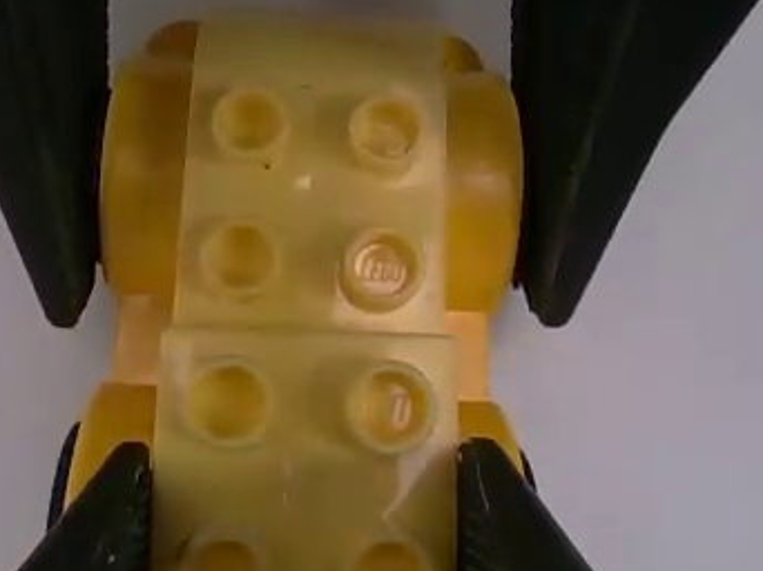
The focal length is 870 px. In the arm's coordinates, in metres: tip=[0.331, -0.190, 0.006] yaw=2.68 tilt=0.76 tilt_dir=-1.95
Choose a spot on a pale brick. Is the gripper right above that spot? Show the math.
Pale brick: pixel (304, 529)
Going straight down, the gripper lands at: (289, 496)
Error right in the picture ≈ 0.002 m
Error up in the picture ≈ -0.002 m
Picture right, in the arm's axes = (cos(yaw), sin(yaw)) = (cos(2.68), sin(2.68)) = (-0.895, 0.445)
Picture up, in the arm's axes = (-sin(yaw), cos(yaw)) = (-0.445, -0.895)
Move = error right × picture right + error up × picture up = 0.002 × (-0.895, 0.445) + (-0.002) × (-0.445, -0.895) = (-0.001, 0.003) m
Goal = tip + move = (0.331, -0.190) + (-0.001, 0.003) = (0.330, -0.187) m
Length of the move = √((-0.001)² + 0.003²) = 0.003 m
Lined up (within 0.02 m)? 0.003 < 0.02, so yes
